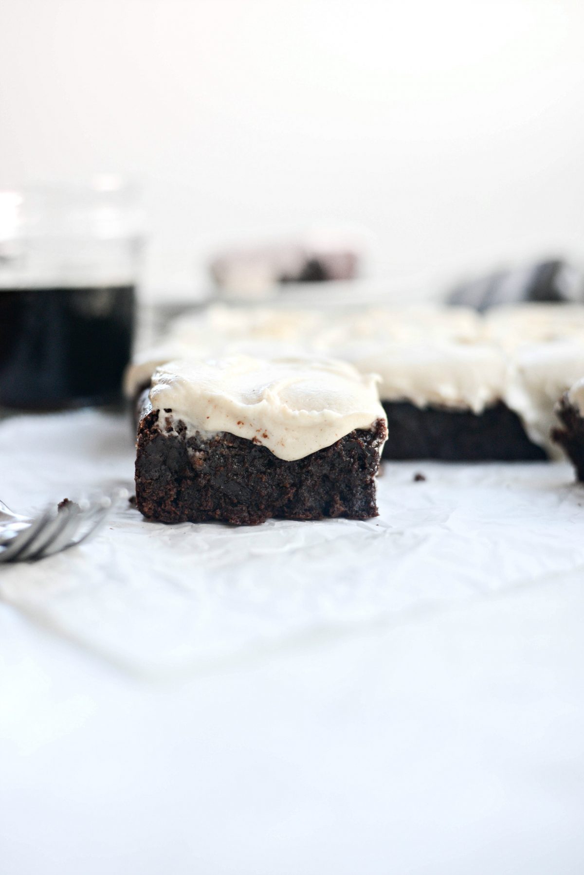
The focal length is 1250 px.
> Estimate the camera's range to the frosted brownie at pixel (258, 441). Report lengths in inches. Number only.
11.7
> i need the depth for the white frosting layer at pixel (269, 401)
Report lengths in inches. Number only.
11.7
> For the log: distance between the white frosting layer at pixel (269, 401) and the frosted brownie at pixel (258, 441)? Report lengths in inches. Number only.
0.4
